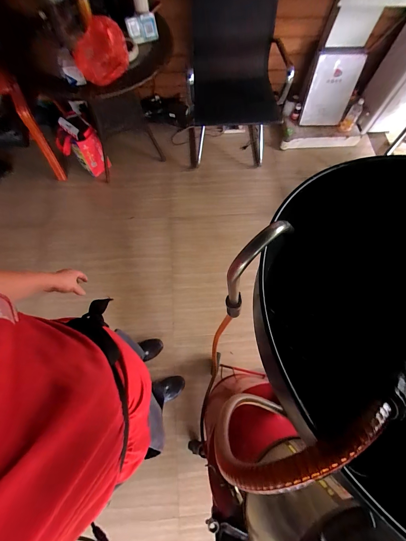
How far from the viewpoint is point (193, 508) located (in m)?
1.192

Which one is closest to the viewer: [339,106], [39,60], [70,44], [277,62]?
[70,44]

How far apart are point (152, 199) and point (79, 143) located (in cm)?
52.7

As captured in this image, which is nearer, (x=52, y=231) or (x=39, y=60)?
(x=39, y=60)

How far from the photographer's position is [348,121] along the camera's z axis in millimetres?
2051

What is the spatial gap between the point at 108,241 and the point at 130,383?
55.27 inches

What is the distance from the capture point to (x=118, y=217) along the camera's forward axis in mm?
1730

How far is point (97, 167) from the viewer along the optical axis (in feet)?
5.417

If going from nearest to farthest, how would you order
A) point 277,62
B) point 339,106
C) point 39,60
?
point 39,60 → point 277,62 → point 339,106

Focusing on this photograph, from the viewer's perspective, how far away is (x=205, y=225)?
1701 millimetres

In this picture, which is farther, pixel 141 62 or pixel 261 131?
pixel 261 131

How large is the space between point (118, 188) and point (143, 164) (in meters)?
0.276

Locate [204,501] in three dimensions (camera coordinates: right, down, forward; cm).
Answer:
(0.7, 111.1, 120.3)

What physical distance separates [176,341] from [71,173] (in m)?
1.342

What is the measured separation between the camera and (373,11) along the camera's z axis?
1.547m

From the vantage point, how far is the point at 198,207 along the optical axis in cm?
175.0

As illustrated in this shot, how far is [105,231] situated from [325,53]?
1.984 meters

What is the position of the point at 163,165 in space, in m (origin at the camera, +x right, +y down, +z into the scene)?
(-0.295, -0.775, 1.844)

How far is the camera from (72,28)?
40.94 inches

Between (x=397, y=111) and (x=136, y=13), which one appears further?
(x=397, y=111)

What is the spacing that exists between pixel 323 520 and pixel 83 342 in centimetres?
38.5

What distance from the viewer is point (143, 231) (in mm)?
1682

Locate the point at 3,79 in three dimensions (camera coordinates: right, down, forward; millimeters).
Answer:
(-940, -899, 1176)
